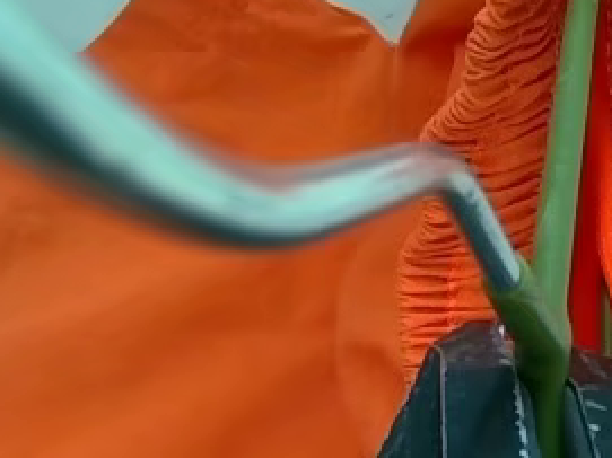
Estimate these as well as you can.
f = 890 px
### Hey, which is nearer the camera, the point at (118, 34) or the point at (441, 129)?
point at (441, 129)

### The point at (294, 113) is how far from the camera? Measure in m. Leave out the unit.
0.274

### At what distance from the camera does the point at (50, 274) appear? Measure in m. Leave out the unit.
0.259

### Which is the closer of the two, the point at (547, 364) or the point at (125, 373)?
point at (547, 364)

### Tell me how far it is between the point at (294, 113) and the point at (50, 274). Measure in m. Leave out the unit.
0.083

